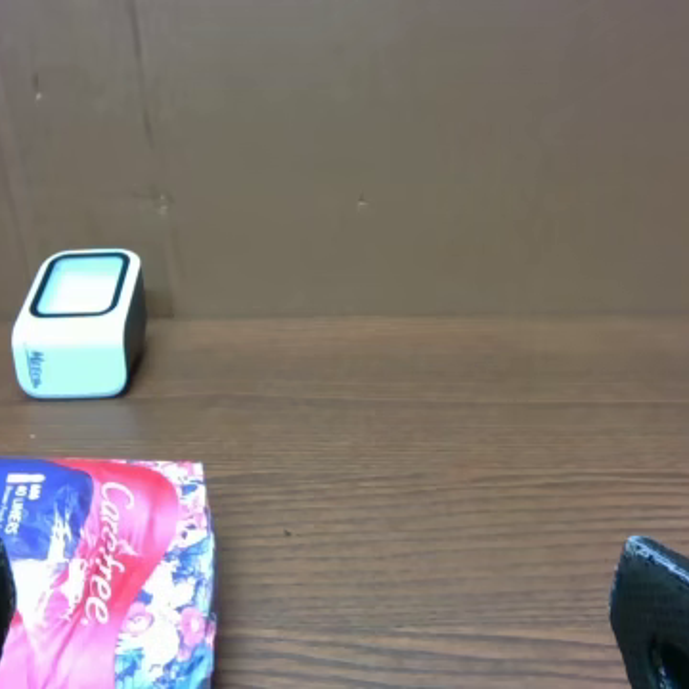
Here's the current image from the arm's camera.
[request] how far from the package at (98, 523) are the gripper tips right now
No need to be exact. Write numbers in words.
[reply] Twenty-one centimetres.
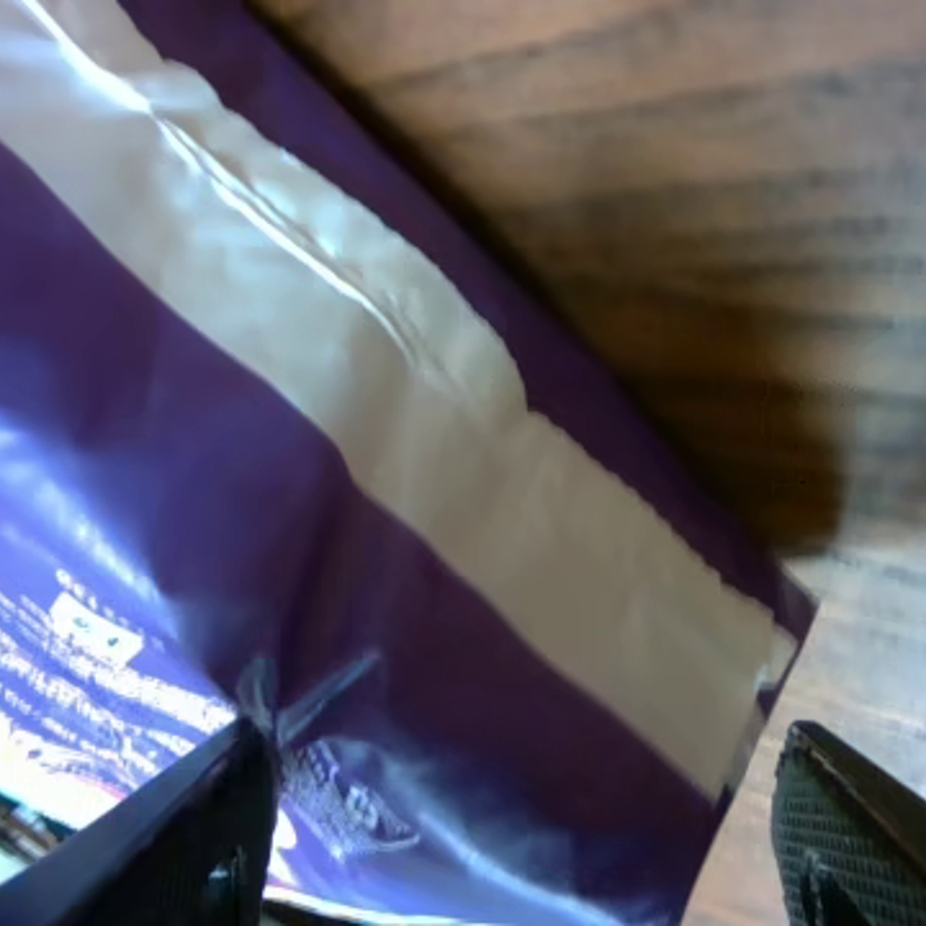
[request] how far from the package at (222, 472) are the gripper tips right now
No need to be exact. Write numbers in words.
[reply] Five centimetres.
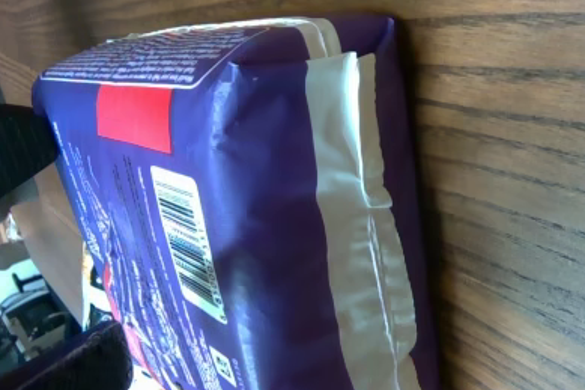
[request] how far from the package at (232, 128) are the gripper tips right now
No need to be exact. Write numbers in words.
[reply] Five centimetres.
